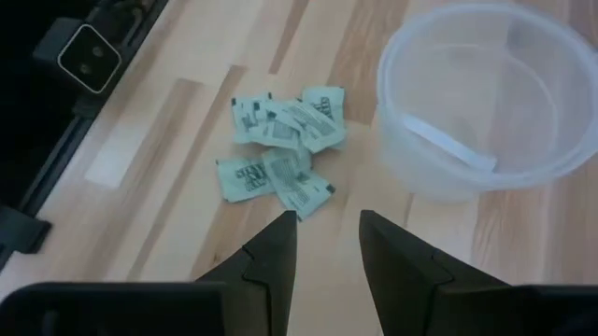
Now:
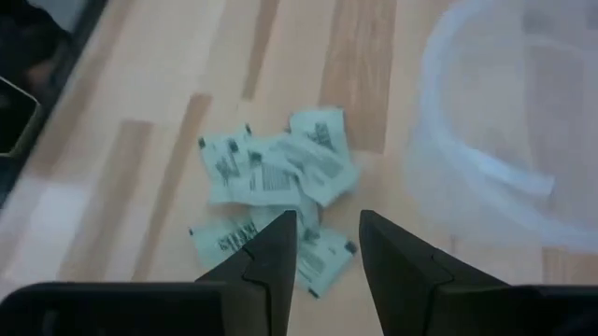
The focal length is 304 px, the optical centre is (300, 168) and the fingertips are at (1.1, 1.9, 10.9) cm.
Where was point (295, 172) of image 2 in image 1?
[298, 128]
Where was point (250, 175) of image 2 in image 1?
[265, 126]
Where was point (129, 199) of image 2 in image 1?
[175, 135]
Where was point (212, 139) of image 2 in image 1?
[242, 100]
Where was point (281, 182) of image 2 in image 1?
[286, 133]
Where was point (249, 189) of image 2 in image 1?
[263, 136]
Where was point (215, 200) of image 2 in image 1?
[237, 141]
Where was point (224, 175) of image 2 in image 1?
[246, 125]
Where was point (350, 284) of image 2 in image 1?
[327, 216]
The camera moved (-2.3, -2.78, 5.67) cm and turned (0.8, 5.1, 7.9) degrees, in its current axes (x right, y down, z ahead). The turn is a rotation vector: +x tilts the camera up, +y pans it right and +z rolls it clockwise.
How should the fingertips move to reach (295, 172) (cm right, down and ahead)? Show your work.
Same point in image 1: (298, 128)
Lens distortion: small
Without the rotation = (298, 128) rotated by (-0.8, -5.1, -7.9) degrees = (266, 135)
Shift in y = 135 - 172 = -37 px
Pixels from centre = 135 - 168 = -33 px
Depth = (focal length * move down - pixels from centre * move ahead) / shift = (304 * (-2.78) - (-33) * 5.67) / (-37) = (-845.12 - (-187.11)) / (-37) = -658.01 / (-37) = 17.8 cm
Right of the camera = (x - centre x) * depth / focal length = (295 - 300) * 17.8 / 304 = -0.3 cm
Down from the camera = (y - centre y) * depth / focal length = (172 - 168) * 17.8 / 304 = 0.2 cm
Offset = (right, down, depth) - fingertips = (-0.3, 0.2, 17.8) - (1.1, 1.9, 10.9) = (-1.4, -1.7, 6.9) cm
Would closing now pinch that exact spot? no
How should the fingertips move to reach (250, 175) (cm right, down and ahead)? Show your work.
Same point in image 1: (265, 126)
Lens distortion: small
Without the rotation = (265, 126) rotated by (-0.8, -5.1, -7.9) degrees = (232, 137)
Shift in y = 137 - 175 = -38 px
Pixels from centre = 137 - 168 = -31 px
Depth = (focal length * move down - pixels from centre * move ahead) / shift = (304 * (-2.78) - (-31) * 5.67) / (-38) = (-845.12 - (-175.77)) / (-38) = -669.35 / (-38) = 17.6 cm
Right of the camera = (x - centre x) * depth / focal length = (250 - 300) * 17.6 / 304 = -2.9 cm
Down from the camera = (y - centre y) * depth / focal length = (175 - 168) * 17.6 / 304 = 0.4 cm
Offset = (right, down, depth) - fingertips = (-2.9, 0.4, 17.6) - (1.1, 1.9, 10.9) = (-4.0, -1.5, 6.7) cm
Would closing now pinch that exact spot? no
